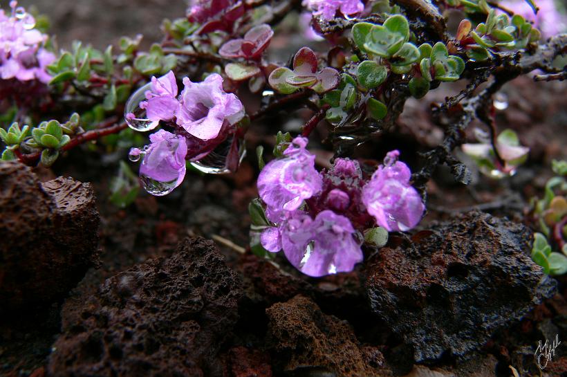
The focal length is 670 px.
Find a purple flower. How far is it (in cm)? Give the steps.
Position in the image: (315, 243)
Opposite edges: (262, 233), (361, 251)
Size in pixels = √((361 - 262)² + (251 - 233)²) = 101 px
True size ≈ 1.3 cm
Depth = focal length × true size / size in pixels = 670 × 1.3 / 101 = 8.6 cm
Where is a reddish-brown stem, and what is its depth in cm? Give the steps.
Position in the image: (76, 140)
Opposite edges: (19, 160), (126, 124)
Size in pixels = √((126 - 19)² + (160 - 124)²) = 113 px
True size ≈ 1.9 cm
Depth = focal length × true size / size in pixels = 670 × 1.9 / 113 = 11.3 cm
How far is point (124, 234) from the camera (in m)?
0.121
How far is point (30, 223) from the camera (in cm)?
8.6
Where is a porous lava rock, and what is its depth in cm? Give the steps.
Position in the image: (153, 319)
Opposite edges: (49, 362), (240, 282)
Size in pixels = √((240 - 49)² + (362 - 282)²) = 207 px
True size ≈ 2.7 cm
Depth = focal length × true size / size in pixels = 670 × 2.7 / 207 = 8.7 cm
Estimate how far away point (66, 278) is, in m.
0.095
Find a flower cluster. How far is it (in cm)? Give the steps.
Position in the image: (331, 207)
Opposite edges: (266, 214), (420, 198)
Size in pixels = √((420 - 266)² + (214 - 198)²) = 155 px
True size ≈ 2.0 cm
Depth = focal length × true size / size in pixels = 670 × 2.0 / 155 = 8.6 cm
